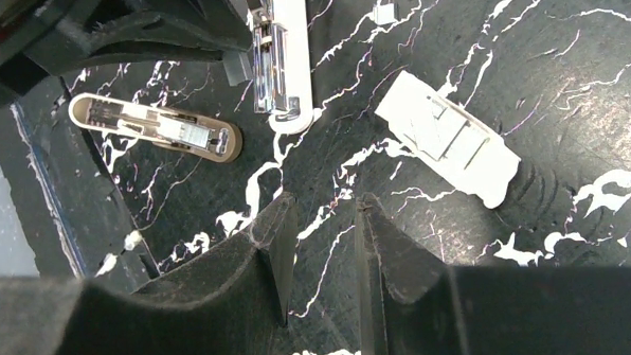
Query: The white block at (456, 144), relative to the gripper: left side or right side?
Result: right
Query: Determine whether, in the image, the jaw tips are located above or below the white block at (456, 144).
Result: below
